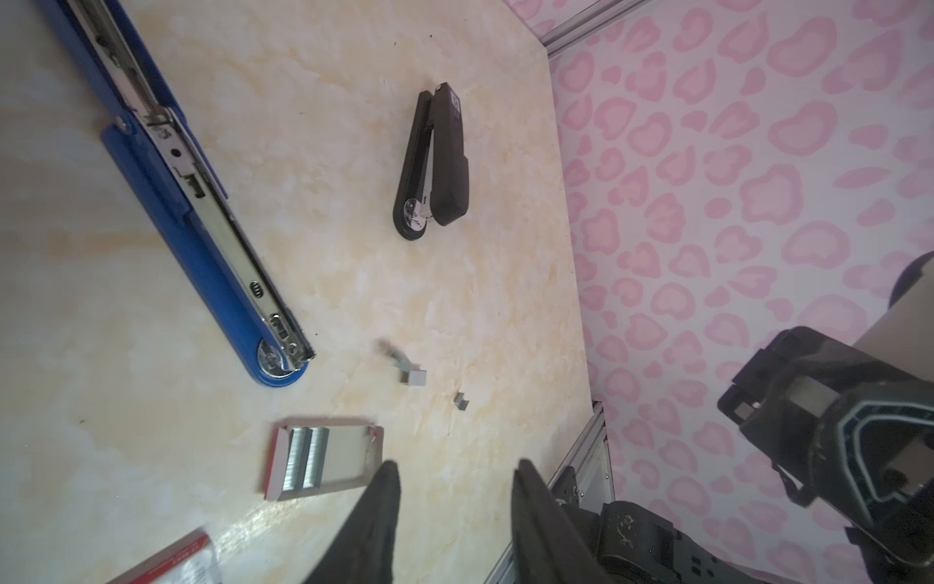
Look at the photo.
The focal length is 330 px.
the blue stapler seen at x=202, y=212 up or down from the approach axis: up
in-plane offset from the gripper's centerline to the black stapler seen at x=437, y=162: 12 mm to the left, then 53 mm up
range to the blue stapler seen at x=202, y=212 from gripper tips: 169 mm
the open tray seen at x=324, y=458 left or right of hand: left
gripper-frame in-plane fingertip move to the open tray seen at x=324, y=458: 88 mm to the left, then 110 mm down
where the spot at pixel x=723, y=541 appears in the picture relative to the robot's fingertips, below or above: below
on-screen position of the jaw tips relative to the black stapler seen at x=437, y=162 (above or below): below
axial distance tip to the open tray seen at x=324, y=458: 94 mm
